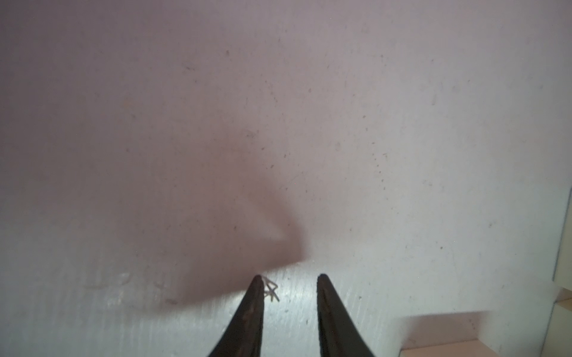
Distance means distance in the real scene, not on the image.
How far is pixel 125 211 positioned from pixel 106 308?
0.039m

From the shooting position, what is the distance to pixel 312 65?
0.304 ft

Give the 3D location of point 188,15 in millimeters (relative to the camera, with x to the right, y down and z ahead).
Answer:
(-38, -57, 76)

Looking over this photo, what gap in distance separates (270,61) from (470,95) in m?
0.130

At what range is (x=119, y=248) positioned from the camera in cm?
7.9

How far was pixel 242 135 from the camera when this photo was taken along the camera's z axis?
0.088 m

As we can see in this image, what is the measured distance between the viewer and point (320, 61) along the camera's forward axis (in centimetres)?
9.4

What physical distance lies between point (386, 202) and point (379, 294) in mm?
55

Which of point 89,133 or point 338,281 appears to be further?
point 338,281

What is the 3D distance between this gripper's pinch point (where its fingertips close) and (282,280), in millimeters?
9

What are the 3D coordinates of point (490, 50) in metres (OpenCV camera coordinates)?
(0.131, -0.075, 0.128)

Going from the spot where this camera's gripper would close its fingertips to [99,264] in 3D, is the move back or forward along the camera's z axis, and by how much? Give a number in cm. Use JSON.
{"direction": "back", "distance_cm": 1.7}

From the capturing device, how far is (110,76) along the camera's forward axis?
7.1cm

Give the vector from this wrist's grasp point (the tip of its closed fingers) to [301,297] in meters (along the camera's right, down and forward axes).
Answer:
(0.008, 0.012, 0.014)

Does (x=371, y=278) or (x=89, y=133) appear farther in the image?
(x=371, y=278)

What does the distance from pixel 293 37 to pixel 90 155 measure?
9.1 centimetres

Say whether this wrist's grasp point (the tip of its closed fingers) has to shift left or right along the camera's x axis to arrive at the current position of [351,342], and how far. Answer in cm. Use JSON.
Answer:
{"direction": "right", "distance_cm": 1.9}

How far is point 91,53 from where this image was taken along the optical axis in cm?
6.9

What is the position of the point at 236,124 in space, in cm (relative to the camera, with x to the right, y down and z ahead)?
(-2.2, -2.1, 8.6)

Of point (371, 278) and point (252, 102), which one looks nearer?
point (252, 102)

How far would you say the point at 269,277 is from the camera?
4.01 inches

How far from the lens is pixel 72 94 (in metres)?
0.069

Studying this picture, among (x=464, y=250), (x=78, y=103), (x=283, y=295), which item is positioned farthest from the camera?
(x=464, y=250)

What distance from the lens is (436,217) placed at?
13.1cm

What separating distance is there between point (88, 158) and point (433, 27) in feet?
0.572

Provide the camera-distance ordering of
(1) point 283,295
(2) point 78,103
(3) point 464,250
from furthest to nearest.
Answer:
(3) point 464,250 > (1) point 283,295 > (2) point 78,103

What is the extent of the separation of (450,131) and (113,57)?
174 mm
